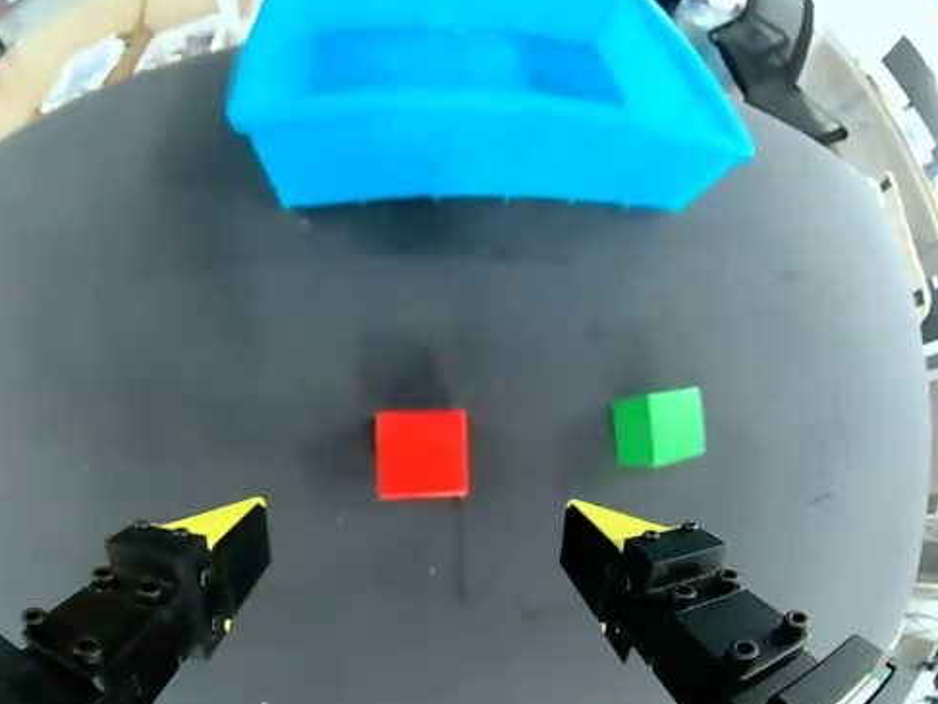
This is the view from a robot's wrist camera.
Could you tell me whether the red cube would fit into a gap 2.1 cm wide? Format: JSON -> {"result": false}
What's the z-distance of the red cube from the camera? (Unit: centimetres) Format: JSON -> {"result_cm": 13.4}
